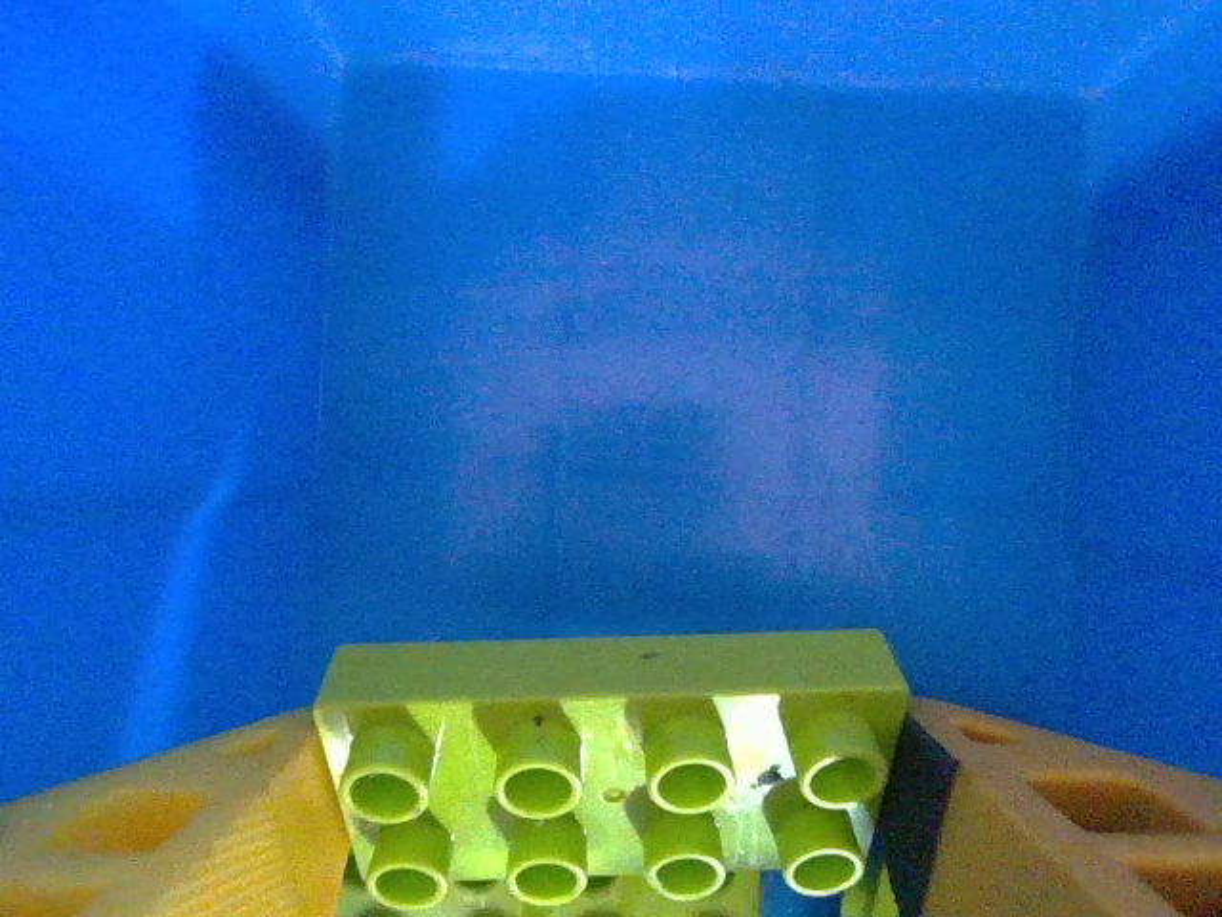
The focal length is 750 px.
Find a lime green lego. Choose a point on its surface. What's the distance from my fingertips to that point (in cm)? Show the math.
Where the fingertips would meet: at (614, 744), depth: about 9.3 cm
Lime green lego: at (676, 763), depth: about 7.6 cm
Ahead = object depth - fingertip depth = 7.6 - 9.3 = -1.7 cm
Right of the fingertips: about 0.6 cm
Down from the fingertips: about -0.4 cm
Distance = sqrt(ahead^2 + right^2 + down^2) = sqrt((-1.7)^2 + 0.6^2 + (-0.4)^2) = 1.8 cm
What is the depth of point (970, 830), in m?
0.070
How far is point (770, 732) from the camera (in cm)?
8.1
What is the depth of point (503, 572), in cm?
13.0
